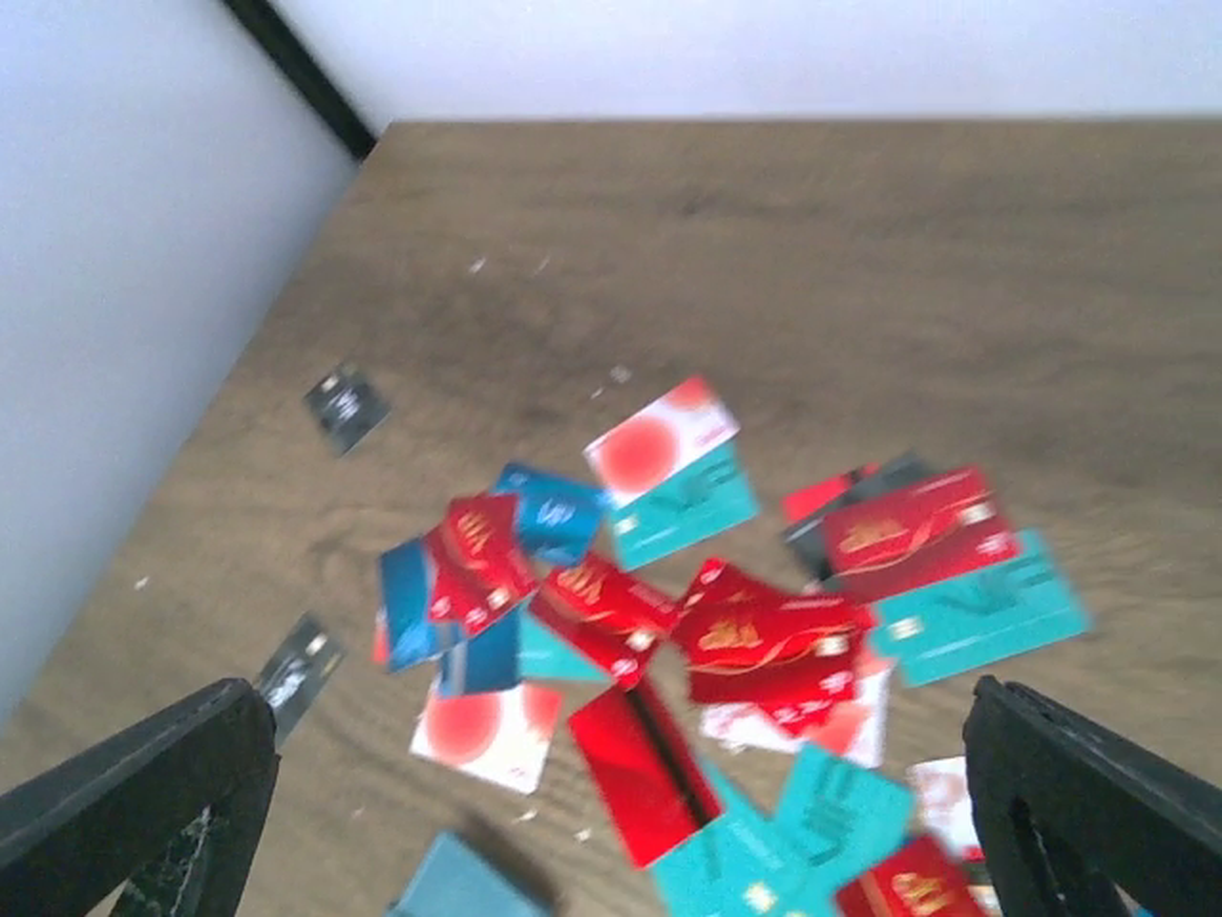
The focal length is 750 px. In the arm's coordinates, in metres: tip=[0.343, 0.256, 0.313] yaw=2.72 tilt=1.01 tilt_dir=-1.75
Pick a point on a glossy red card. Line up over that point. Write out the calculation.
Glossy red card: pixel (655, 791)
Going straight down, the gripper lands at: (857, 841)
Offset right in the image ≈ -0.095 m
Offset up in the image ≈ 0.023 m
Image right, in the arm's axes = (cos(yaw), sin(yaw)) = (cos(2.72), sin(2.72)) = (-0.912, 0.409)
Image up, in the arm's axes = (-sin(yaw), cos(yaw)) = (-0.409, -0.912)
Move = offset right × image right + offset up × image up = -0.095 × (-0.912, 0.409) + 0.023 × (-0.409, -0.912) = (0.077, -0.060) m
New position = tip + move = (0.343, 0.256) + (0.077, -0.060) = (0.420, 0.196) m
Length of the move = √(0.077² + (-0.060)²) = 0.098 m
Lined up to begin with (within 0.02 m)? 0.098 ≥ 0.02, so no
